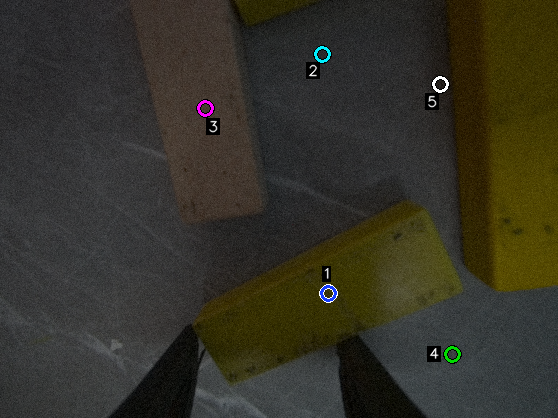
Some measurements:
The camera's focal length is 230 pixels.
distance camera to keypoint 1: 8 cm
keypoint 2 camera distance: 8 cm
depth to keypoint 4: 10 cm
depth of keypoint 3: 7 cm
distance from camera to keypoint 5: 8 cm
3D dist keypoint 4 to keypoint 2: 12 cm
